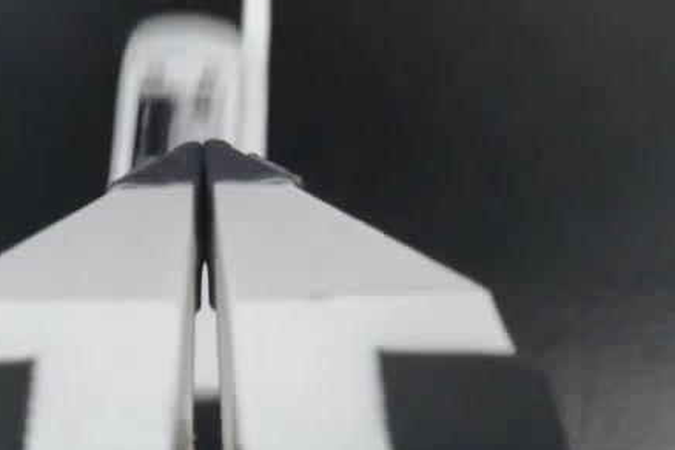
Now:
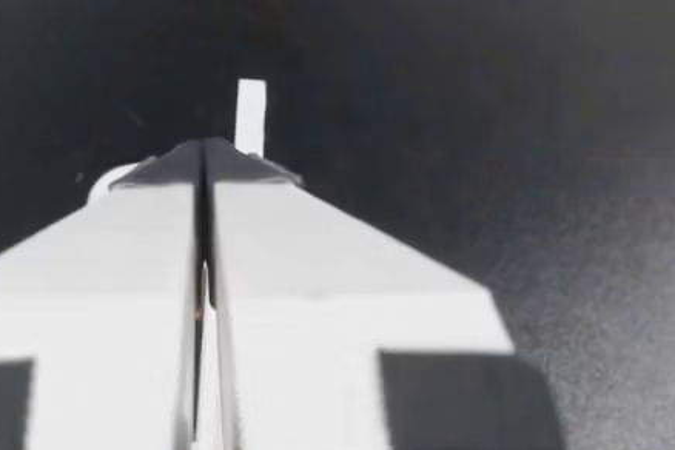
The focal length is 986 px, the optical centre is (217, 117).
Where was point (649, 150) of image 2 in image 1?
[590, 14]
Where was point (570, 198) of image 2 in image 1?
[525, 50]
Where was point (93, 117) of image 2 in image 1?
out of view
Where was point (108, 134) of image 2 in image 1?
[139, 5]
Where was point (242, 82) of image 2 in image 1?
out of view
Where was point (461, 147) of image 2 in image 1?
[432, 12]
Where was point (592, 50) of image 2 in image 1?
out of view
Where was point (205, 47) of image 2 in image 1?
out of view
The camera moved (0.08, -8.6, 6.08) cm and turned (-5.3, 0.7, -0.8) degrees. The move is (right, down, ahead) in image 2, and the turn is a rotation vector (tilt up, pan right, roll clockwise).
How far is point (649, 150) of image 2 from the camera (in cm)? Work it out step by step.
Match in image 1: (590, 14)
Lens distortion: small
Without the rotation = (590, 14) rotated by (5.3, -0.7, 0.8) degrees = (583, -73)
Parallax in y = -73 − 150 = -223 px
Pixels from centre = -73 − 117 = -190 px
Depth = (focal length × move down − pixels from centre × move ahead) ÷ parallax = (986 × (-8.6) − (-190) × 6.08) ÷ (-223) = (-8479.6 − (-1155.2)) ÷ (-223) = -7324.4 ÷ (-223) = 32.8 cm
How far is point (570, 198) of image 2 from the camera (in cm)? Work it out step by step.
Match in image 1: (525, 50)
Lens distortion: small
Without the rotation = (525, 50) rotated by (5.3, -0.7, 0.8) degrees = (517, -38)
Parallax in y = -38 − 198 = -236 px
Pixels from centre = -38 − 117 = -155 px
Depth = (focal length × move down − pixels from centre × move ahead) ÷ parallax = (986 × (-8.6) − (-155) × 6.08) ÷ (-236) = (-8479.6 − (-942.4)) ÷ (-236) = -7537.2 ÷ (-236) = 31.9 cm
